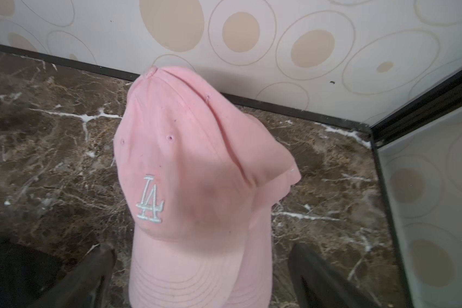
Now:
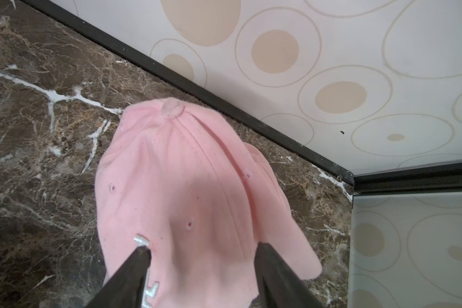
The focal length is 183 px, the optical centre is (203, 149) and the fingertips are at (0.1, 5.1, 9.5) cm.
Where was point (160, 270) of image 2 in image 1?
[163, 190]
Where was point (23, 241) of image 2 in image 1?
[74, 220]
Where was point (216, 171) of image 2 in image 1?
[182, 98]
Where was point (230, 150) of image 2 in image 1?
[191, 83]
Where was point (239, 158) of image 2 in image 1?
[198, 87]
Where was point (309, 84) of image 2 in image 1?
[280, 47]
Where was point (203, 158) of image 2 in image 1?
[171, 91]
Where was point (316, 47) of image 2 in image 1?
[270, 14]
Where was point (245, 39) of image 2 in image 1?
[214, 31]
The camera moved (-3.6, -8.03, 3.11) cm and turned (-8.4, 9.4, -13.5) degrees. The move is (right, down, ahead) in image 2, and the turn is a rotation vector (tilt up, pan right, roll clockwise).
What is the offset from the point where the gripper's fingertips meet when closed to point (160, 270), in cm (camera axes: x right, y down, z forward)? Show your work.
Same point in image 1: (163, 190)
Lens distortion: small
Without the rotation = (163, 190) rotated by (8.4, -9.4, 13.5) degrees = (126, 150)
Parallax in y = 150 - 270 = -120 px
Pixels from centre = 150 - 149 = 1 px
Depth = (focal length * move down - pixels from centre * move ahead) / parallax = (183 * (-8.03) - 1 * 3.11) / (-120) = (-1469.49 - 3.11) / (-120) = -1472.6 / (-120) = 12.3 cm
Right of the camera ≈ -2.9 cm
Down from the camera ≈ 7.6 cm
From the fingertips = (right, down, depth) - fingertips = (-2.9, 7.6, 12.3) - (0.1, 5.1, 9.5) = (-3.0, 2.5, 2.8) cm
If I closed now, would that point be between the fingertips? no
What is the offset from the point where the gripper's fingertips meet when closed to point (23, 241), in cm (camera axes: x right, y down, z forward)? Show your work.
Same point in image 1: (74, 220)
Lens distortion: small
Without the rotation = (74, 220) rotated by (8.4, -9.4, 13.5) degrees = (17, 160)
Parallax in y = 160 - 241 = -81 px
Pixels from centre = 160 - 149 = 11 px
Depth = (focal length * move down - pixels from centre * move ahead) / parallax = (183 * (-8.03) - 11 * 3.11) / (-81) = (-1469.49 - 34.21) / (-81) = -1503.7 / (-81) = 18.6 cm
Right of the camera ≈ -18.4 cm
Down from the camera ≈ 8.7 cm
From the fingertips = (right, down, depth) - fingertips = (-18.4, 8.7, 18.6) - (0.1, 5.1, 9.5) = (-18.5, 3.6, 9.1) cm
If I closed now, would that point be between the fingertips? no
